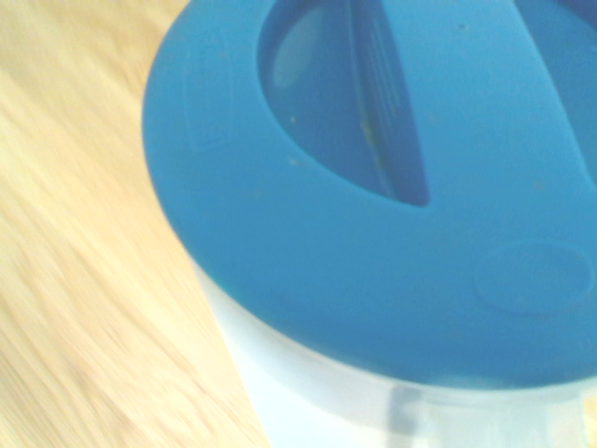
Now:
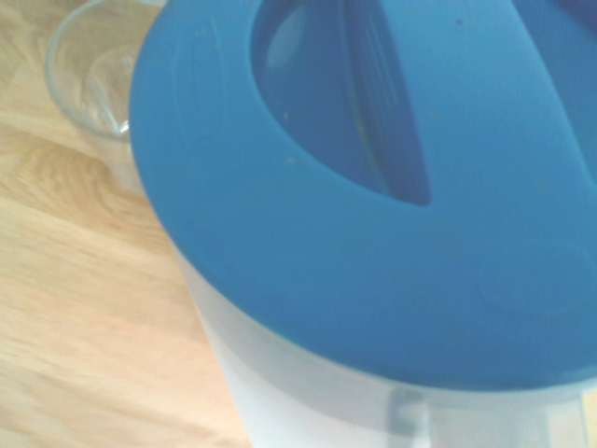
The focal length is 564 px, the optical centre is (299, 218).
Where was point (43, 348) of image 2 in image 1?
[96, 230]
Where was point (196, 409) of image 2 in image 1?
[209, 346]
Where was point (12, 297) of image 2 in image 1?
[88, 172]
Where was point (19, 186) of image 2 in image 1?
[133, 72]
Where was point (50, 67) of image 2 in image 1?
out of view
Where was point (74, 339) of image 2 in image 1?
[126, 233]
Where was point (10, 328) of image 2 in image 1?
[75, 199]
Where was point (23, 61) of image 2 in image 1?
out of view
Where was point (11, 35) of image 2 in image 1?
out of view
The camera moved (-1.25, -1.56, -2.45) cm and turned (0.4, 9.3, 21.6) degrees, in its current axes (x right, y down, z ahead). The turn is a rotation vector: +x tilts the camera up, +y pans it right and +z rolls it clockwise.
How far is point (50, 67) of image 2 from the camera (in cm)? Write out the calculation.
In image 1: out of view, so can't triangulate
Depth ≈ 42.4 cm
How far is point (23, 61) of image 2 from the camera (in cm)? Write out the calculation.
In image 1: out of view, so can't triangulate
Depth ≈ 42.6 cm
